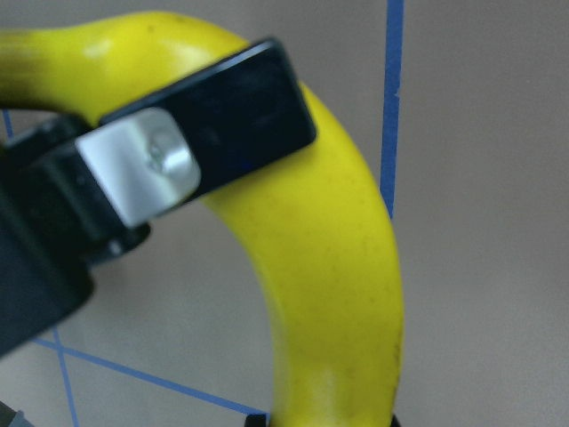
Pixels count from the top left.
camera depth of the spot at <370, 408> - 4.0 inches
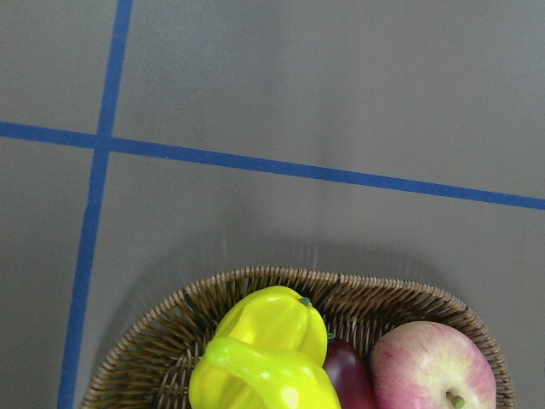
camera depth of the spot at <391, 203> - 13.0 inches
